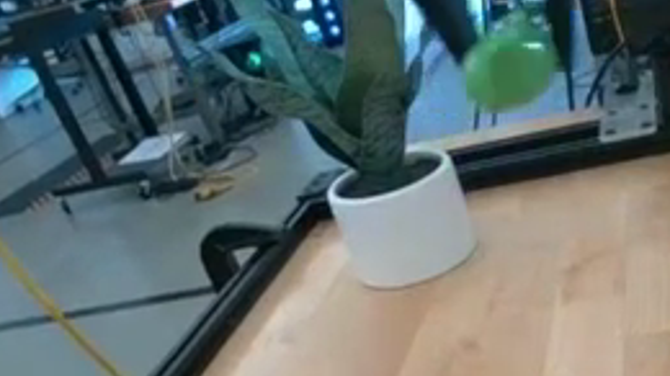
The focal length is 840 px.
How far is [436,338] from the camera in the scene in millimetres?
537

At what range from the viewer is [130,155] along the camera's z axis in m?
5.207

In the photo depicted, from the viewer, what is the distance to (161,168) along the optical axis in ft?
16.099

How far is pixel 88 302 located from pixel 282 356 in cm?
316.6

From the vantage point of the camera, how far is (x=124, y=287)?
12.003 ft

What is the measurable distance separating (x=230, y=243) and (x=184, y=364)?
0.555 ft

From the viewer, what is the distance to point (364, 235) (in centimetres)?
62.5

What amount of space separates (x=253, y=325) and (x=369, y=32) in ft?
0.789

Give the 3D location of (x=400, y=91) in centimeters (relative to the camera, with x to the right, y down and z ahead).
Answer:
(4.8, -6.7, 60.2)

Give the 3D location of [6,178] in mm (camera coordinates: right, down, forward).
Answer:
(-1959, -23, 5773)

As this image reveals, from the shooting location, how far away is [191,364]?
2.024ft

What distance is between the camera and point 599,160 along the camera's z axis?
2.349 ft

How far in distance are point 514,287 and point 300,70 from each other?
21.0 centimetres

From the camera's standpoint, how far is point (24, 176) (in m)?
5.703

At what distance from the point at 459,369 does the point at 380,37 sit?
0.744 ft

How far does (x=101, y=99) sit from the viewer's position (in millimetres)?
5344

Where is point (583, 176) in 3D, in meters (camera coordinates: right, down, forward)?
(0.213, -0.012, 0.702)

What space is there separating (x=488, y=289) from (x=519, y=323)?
5.9cm
